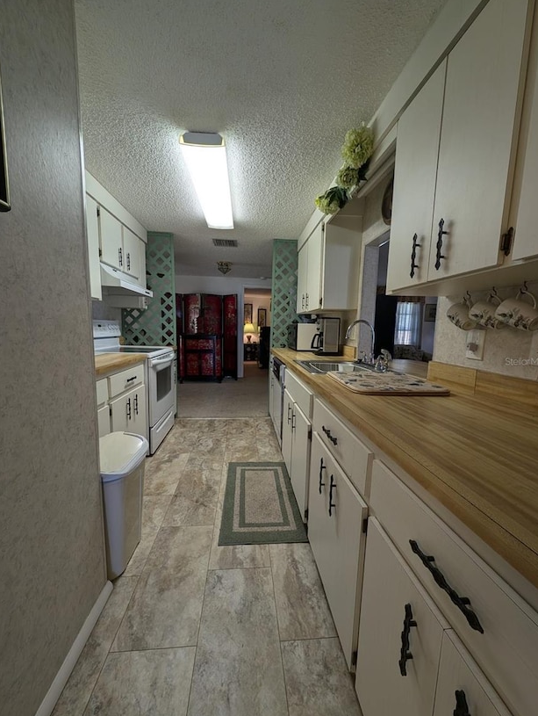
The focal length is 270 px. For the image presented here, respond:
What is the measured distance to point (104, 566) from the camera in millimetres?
1149

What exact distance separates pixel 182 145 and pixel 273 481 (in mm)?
2331

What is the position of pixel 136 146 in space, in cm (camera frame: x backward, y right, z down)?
(-173, -84, -135)

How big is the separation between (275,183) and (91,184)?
1411 millimetres

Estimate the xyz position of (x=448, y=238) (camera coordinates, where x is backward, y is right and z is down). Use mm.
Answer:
(-906, 596, -397)

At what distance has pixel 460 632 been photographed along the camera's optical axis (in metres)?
0.44

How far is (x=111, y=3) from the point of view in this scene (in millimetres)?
993

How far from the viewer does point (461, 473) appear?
50 centimetres

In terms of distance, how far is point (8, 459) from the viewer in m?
0.67

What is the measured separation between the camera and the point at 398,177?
3.92 ft

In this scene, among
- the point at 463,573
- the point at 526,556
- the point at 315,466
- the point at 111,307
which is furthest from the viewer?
the point at 111,307

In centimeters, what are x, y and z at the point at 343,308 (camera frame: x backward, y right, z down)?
(-237, 65, -43)

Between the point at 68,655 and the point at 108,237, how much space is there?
2.66 m

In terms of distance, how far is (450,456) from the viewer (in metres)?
0.57

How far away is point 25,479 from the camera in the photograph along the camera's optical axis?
0.72 metres

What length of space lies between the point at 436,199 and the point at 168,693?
188 cm

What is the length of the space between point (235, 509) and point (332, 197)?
215 centimetres

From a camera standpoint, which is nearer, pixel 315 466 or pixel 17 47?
pixel 17 47

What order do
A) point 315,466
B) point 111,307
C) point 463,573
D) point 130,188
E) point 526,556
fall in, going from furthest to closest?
point 111,307, point 130,188, point 315,466, point 463,573, point 526,556

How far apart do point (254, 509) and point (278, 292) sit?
8.53 feet

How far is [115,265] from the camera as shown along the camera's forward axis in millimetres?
2547

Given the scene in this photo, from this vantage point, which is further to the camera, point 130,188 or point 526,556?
point 130,188

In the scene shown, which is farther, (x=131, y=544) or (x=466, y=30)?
(x=131, y=544)
